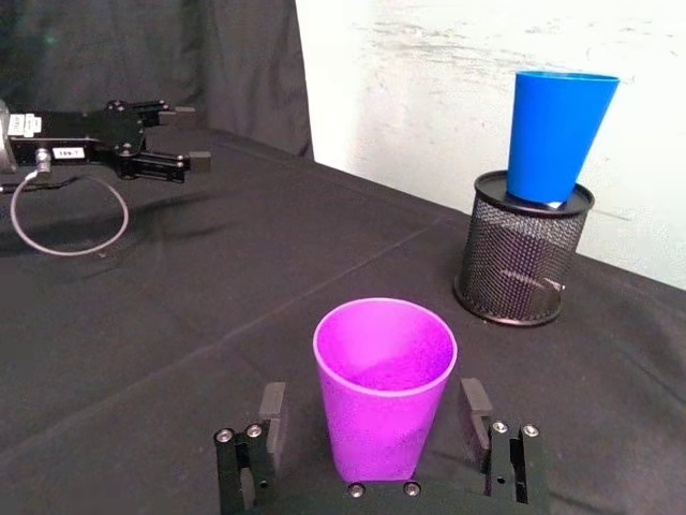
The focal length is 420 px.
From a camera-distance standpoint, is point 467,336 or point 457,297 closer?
point 467,336

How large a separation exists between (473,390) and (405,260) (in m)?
0.254

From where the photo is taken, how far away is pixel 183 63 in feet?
2.638

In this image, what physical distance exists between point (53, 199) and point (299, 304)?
1.268 ft

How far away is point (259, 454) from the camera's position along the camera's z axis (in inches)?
5.22

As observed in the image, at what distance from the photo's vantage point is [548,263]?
0.979 feet

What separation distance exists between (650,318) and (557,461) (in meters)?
0.182

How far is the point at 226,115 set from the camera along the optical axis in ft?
2.930

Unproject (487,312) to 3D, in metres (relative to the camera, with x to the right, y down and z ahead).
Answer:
(0.114, 0.043, 0.332)

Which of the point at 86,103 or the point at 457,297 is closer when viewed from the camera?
the point at 457,297

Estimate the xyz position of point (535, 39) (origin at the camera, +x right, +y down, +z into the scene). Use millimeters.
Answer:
(294, -334, 637)

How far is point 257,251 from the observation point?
422 millimetres

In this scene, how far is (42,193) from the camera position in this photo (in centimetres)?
53.9

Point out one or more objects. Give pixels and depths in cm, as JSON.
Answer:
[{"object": "purple cup", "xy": [383, 374], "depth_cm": 23.1}, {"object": "blue cup", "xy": [557, 135], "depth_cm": 26.8}]

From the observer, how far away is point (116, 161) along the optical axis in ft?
1.149

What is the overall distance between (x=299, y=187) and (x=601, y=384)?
42.3 centimetres

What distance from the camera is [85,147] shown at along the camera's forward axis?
1.140 ft
